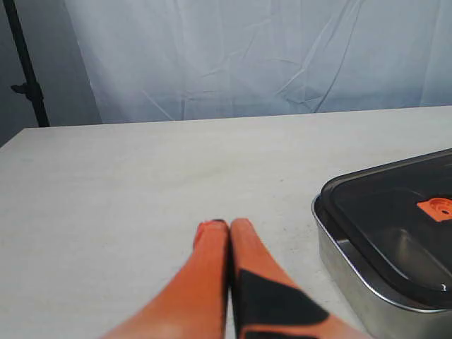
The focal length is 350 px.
What advance is still needed to bring the fingertips level with the lunch box @ (360,283)? Give it in cm.

11.3 cm

What is the up/down distance the TCP must travel in the tool frame to align with the lunch box @ (360,283)? Give it in cm.

down 11.3 cm

To get my fingers lined up with the lunch box @ (360,283), which way and how far do I move sideways? Give it in cm.

right 10.1 cm

